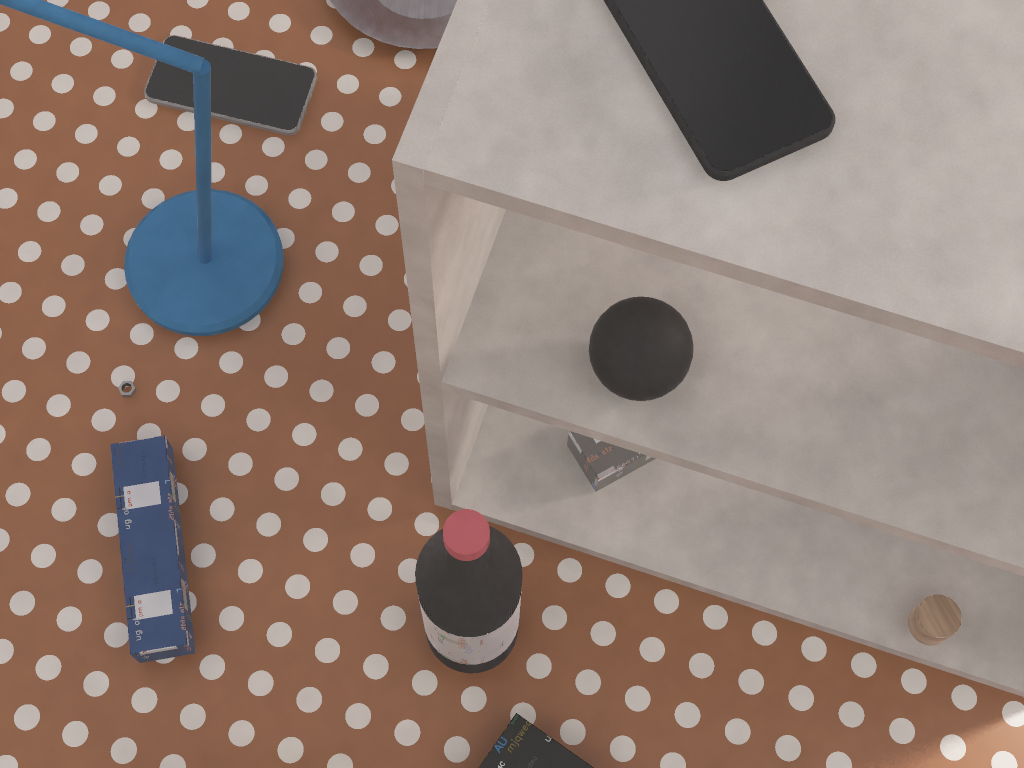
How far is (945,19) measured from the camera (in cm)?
78.2

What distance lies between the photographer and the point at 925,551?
4.225 feet

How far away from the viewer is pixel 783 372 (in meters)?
1.028

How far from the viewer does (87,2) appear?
1.480 metres

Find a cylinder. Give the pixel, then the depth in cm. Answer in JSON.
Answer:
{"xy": [934, 620], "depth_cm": 123.5}

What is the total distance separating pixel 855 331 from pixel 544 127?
0.364 meters

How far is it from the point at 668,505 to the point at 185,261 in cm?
47.1

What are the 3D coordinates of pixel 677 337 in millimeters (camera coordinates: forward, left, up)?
(971, -103, 29)

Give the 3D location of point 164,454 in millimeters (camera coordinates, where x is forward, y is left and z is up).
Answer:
(1286, 286, -58)

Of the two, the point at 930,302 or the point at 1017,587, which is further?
the point at 1017,587

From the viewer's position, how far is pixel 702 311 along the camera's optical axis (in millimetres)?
1042

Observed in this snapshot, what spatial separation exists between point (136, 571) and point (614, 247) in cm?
48.4

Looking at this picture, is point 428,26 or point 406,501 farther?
point 428,26

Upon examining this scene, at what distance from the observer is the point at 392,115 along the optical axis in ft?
4.731

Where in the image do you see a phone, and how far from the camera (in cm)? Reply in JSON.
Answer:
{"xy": [237, 86], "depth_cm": 144.1}

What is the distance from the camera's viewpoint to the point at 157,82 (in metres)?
1.442

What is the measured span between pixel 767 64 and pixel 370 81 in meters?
0.749

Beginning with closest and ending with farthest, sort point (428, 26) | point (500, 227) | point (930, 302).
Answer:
point (930, 302)
point (500, 227)
point (428, 26)

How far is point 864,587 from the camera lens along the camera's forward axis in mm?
1277
